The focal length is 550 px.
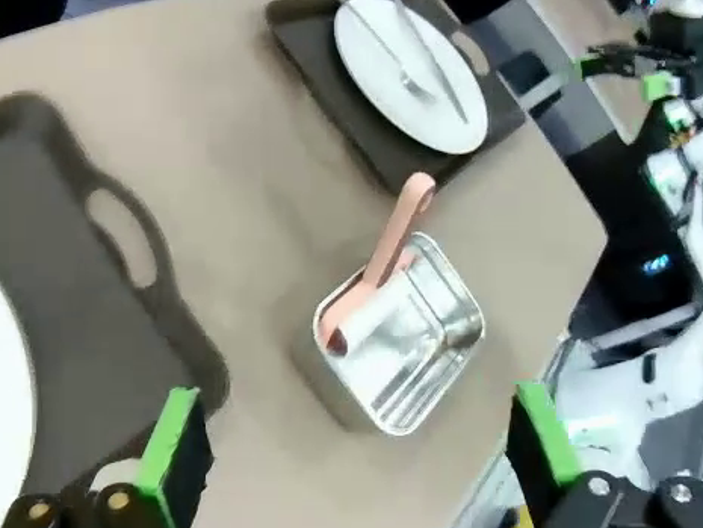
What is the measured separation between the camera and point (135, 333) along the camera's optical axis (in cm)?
37.3

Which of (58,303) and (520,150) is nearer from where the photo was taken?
(58,303)

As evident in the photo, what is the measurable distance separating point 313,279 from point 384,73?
32.6cm

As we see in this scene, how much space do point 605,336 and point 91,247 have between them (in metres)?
2.230

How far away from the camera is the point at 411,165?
25.19 inches

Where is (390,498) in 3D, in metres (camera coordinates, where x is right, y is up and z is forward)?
(0.034, -0.206, 0.452)

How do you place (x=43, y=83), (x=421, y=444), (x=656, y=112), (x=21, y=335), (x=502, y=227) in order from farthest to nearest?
(x=656, y=112), (x=502, y=227), (x=421, y=444), (x=43, y=83), (x=21, y=335)

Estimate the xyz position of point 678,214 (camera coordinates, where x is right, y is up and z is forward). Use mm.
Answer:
(1112, 163, 1638)

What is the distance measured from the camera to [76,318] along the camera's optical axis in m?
0.350

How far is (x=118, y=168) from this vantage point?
1.355ft

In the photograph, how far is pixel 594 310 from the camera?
2349mm

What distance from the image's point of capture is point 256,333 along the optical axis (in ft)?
1.432

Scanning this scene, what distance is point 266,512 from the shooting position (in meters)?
0.383

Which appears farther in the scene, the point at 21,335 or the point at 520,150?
the point at 520,150

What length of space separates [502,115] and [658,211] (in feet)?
3.834

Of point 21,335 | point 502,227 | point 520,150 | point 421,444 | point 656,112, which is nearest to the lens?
point 21,335

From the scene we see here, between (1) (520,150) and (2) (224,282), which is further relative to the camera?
(1) (520,150)

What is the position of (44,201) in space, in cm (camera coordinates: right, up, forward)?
(-22.9, 4.5, 36.3)

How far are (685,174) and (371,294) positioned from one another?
64.27 inches

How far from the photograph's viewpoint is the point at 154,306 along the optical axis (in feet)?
1.261

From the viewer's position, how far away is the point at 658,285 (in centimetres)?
227.0

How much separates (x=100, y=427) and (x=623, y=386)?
0.765m

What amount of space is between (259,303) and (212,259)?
5.3 cm
